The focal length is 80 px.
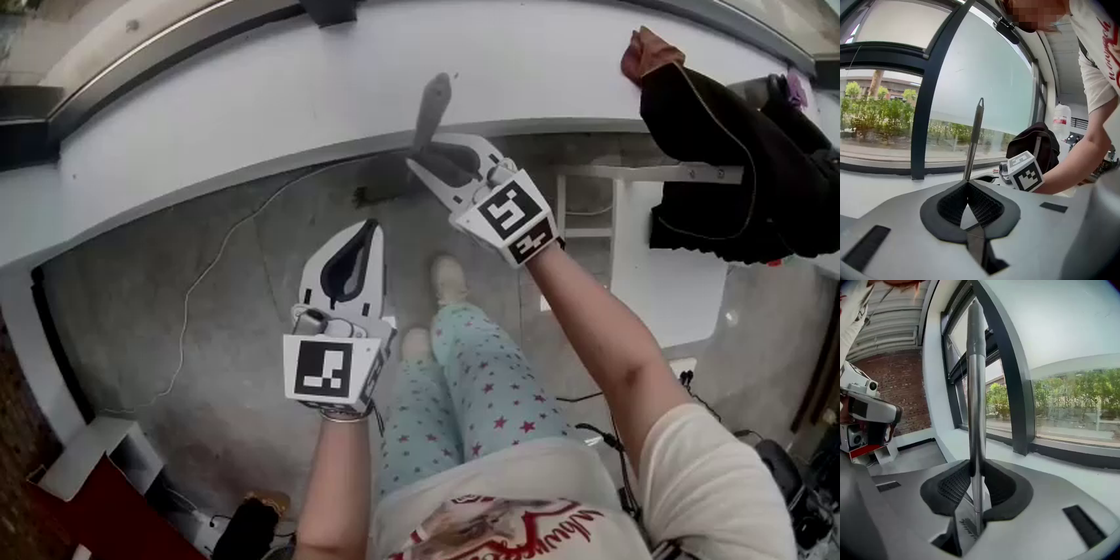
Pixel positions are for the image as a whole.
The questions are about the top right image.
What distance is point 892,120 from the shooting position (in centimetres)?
30.8

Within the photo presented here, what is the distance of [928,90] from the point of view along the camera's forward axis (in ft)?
1.04

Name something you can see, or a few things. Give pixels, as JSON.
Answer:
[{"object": "dark window post", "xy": [923, 93]}]

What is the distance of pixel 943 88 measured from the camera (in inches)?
17.59

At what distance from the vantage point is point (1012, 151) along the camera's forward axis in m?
0.46

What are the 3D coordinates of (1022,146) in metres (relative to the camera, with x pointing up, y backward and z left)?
(-0.036, -0.424, -0.225)

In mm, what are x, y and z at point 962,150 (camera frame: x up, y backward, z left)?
(-85, -676, 143)

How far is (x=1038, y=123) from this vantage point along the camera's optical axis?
412 millimetres

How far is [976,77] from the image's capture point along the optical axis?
1.896 feet

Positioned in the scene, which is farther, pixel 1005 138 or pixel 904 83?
pixel 1005 138

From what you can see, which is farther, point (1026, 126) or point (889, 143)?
point (1026, 126)

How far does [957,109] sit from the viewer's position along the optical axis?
55.0cm

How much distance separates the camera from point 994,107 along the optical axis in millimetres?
783

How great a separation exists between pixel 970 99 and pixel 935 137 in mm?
388

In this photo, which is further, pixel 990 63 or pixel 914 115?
pixel 990 63

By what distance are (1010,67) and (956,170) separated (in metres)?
1.27

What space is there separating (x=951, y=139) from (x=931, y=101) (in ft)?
1.03

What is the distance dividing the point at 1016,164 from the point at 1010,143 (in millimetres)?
313
